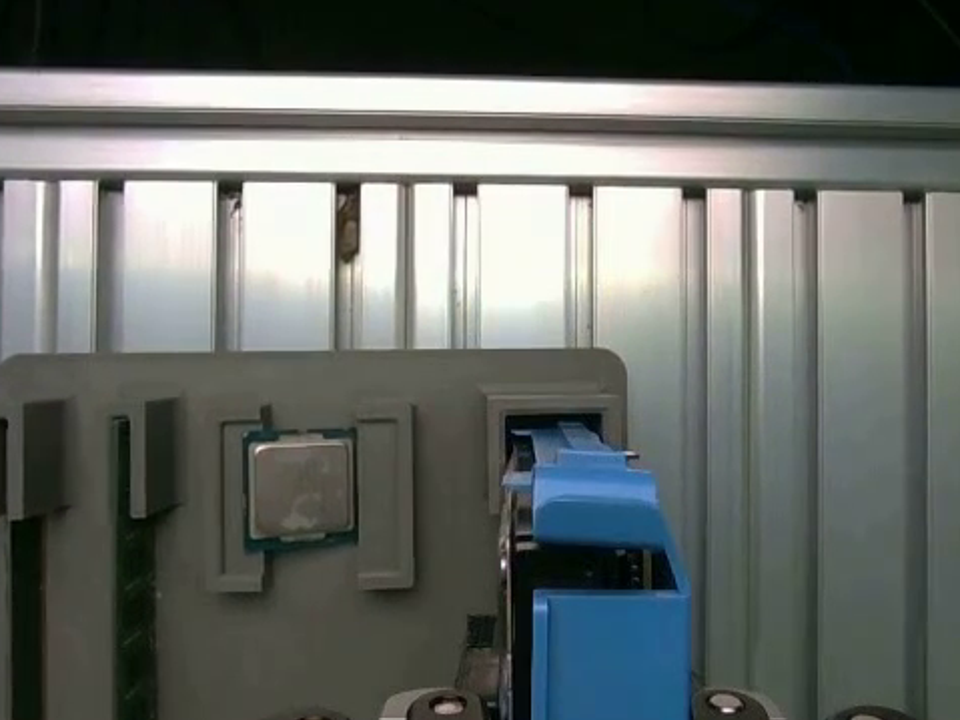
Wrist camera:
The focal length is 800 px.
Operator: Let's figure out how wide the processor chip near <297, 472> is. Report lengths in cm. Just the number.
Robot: 3.3
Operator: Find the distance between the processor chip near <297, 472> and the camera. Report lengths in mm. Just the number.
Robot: 251
